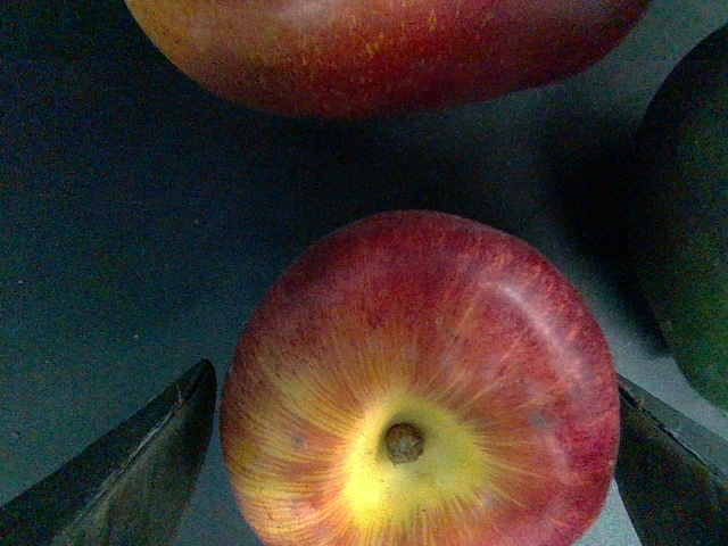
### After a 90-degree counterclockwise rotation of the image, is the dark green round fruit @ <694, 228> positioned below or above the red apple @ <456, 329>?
above

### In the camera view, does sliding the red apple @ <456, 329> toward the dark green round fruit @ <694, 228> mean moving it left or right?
right

